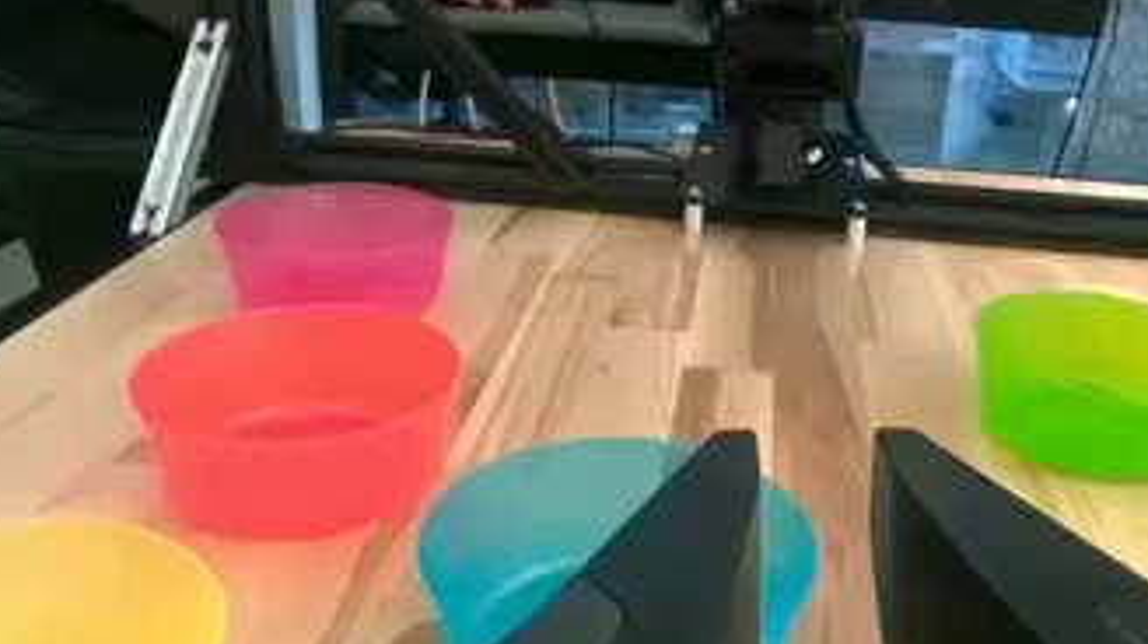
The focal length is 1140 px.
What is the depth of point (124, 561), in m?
0.33
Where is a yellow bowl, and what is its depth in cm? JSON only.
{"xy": [50, 617], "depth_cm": 32.7}
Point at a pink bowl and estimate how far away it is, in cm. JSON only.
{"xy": [386, 257], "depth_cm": 55.8}
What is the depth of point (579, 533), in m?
0.39
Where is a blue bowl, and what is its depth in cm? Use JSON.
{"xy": [540, 505], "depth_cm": 38.5}
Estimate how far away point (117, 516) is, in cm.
40.7
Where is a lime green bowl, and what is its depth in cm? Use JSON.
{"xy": [1139, 432], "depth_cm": 46.8}
